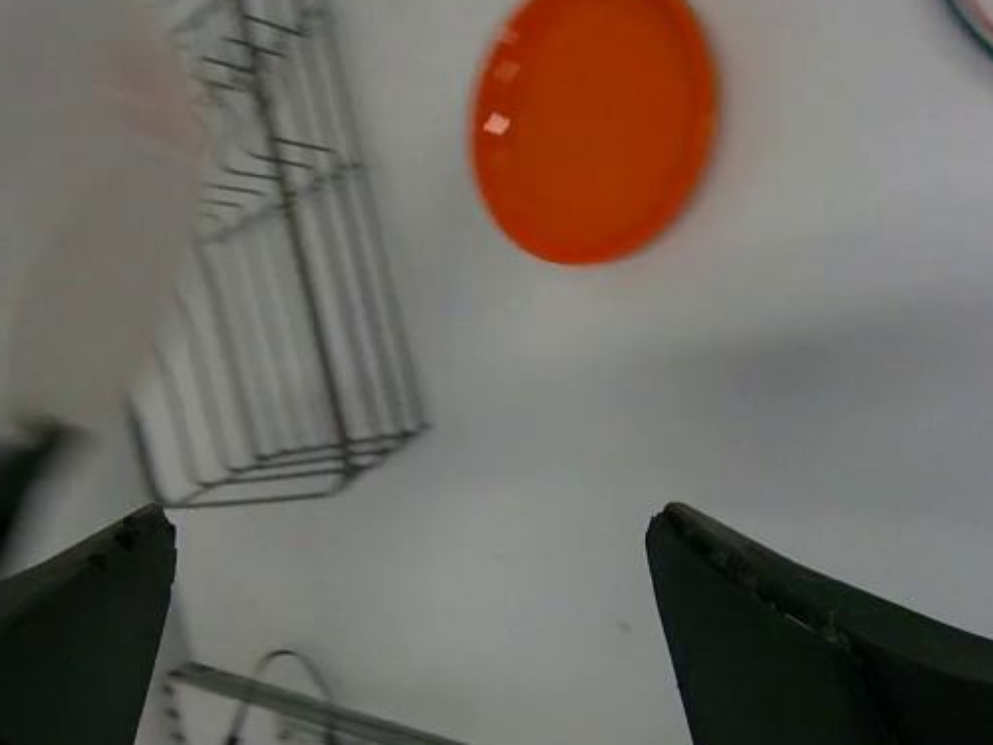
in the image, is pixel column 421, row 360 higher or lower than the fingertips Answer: Higher
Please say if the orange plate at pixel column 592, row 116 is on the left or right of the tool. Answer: right
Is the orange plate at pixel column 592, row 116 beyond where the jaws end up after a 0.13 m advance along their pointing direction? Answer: Yes
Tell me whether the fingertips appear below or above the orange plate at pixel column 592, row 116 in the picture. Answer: Below
